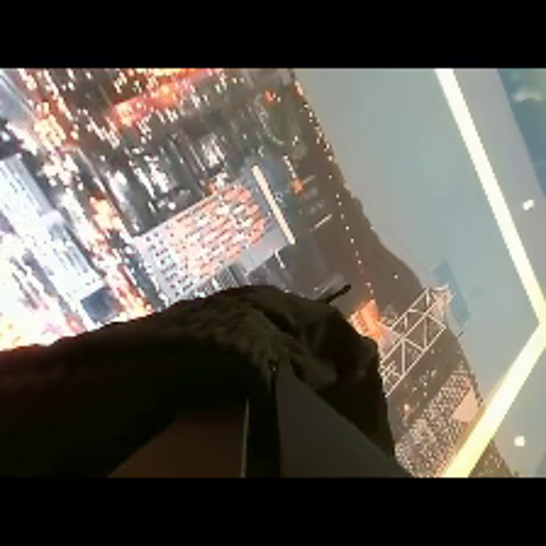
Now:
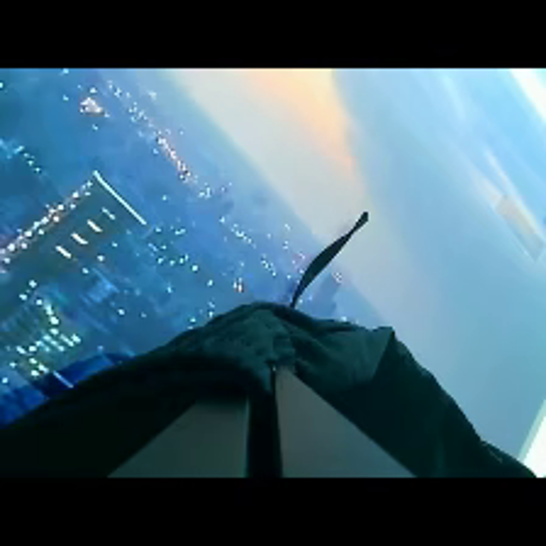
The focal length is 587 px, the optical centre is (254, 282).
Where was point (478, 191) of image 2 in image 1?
[453, 266]
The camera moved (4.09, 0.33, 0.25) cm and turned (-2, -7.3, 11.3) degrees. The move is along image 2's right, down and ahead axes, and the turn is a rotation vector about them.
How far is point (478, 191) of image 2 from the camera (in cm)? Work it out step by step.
In image 1: (453, 266)
Lens distortion: small
Without the rotation = (453, 266) rotated by (2, 7.3, -11.3) degrees = (531, 196)
Parallax in x = 531 − 478 = 53 px
Pixels from centre = 531 − 254 = 277 px
Depth = (focal length × move right − pixels from centre × move ahead) ÷ parallax = (587 × 4.09 − 277 × 0.25) ÷ 53 = (2400.83 − 69.25) ÷ 53 = 2331.58 ÷ 53 = 44.0 cm
